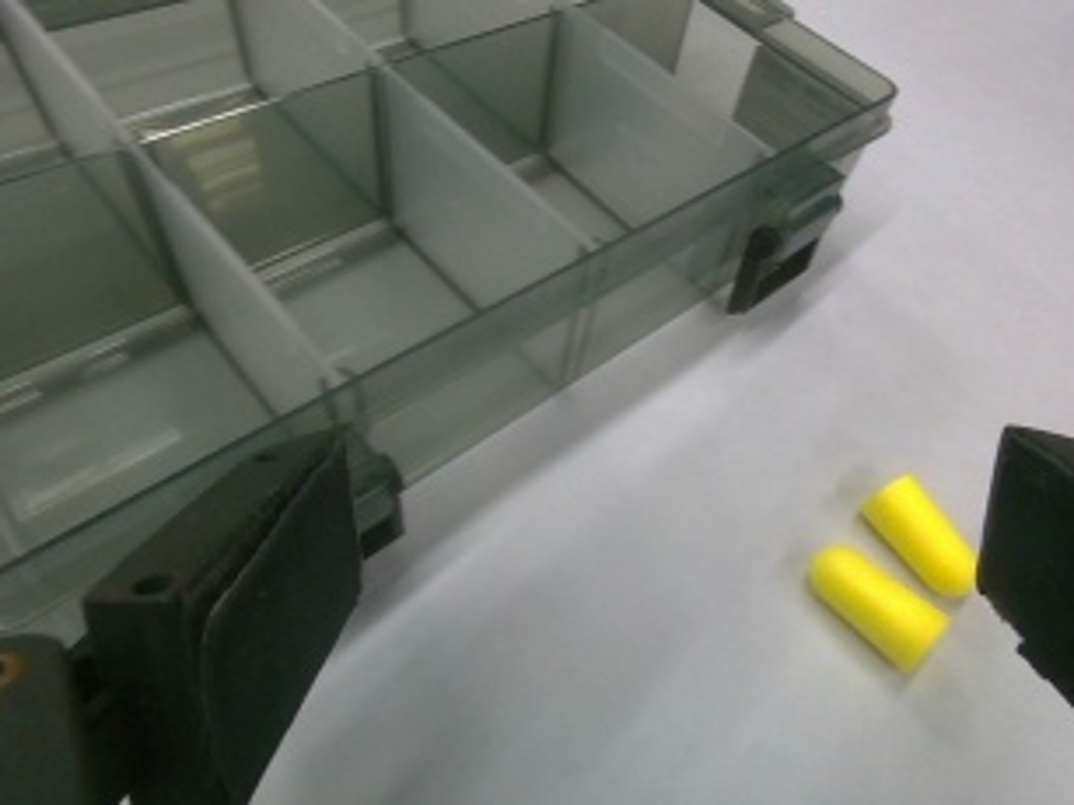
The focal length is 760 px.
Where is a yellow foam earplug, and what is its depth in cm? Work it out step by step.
Location: (893, 617)
Endpoints: (855, 624), (894, 580)
Size in the image = √((894 − 855)² + (624 − 580)²) = 59 px
Real size ≈ 1.1 cm
Depth = focal length × real size ÷ size in the image = 760 × 1.1 ÷ 59 = 14.2 cm
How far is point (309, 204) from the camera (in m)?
0.160
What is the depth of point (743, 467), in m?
0.160
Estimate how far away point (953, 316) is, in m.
0.197
